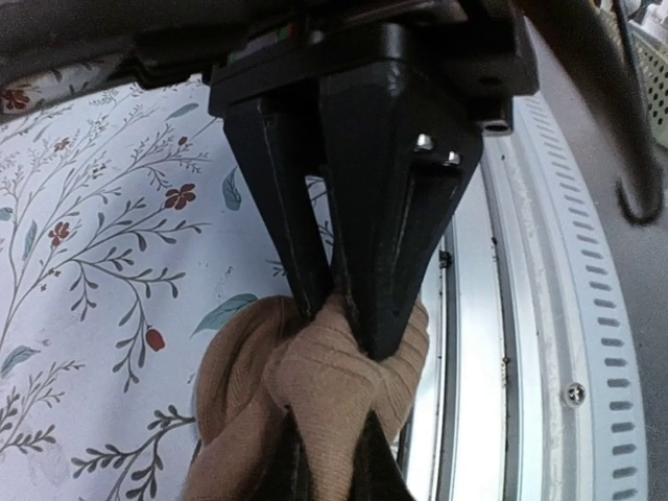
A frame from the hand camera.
how far away is the spot at column 209, row 402 from the camera in this shot
Options: 17 centimetres | 11 centimetres | 7 centimetres | 25 centimetres
11 centimetres
What is the distance between the camera and the tan-brown ribbed knit socks at column 313, row 386?
Options: 8 centimetres | 3 centimetres | 5 centimetres
8 centimetres
how far apart the tan-brown ribbed knit socks at column 313, row 386 and the spot at column 192, row 271
Options: 58 centimetres | 31 centimetres | 9 centimetres | 17 centimetres
9 centimetres
Find the distance between the spot at column 401, row 350 and the camera.
Options: 7 centimetres | 10 centimetres
10 centimetres
Is the spot at column 521, row 343 at less than 30 centimetres from the camera?
Options: Yes | No
Yes
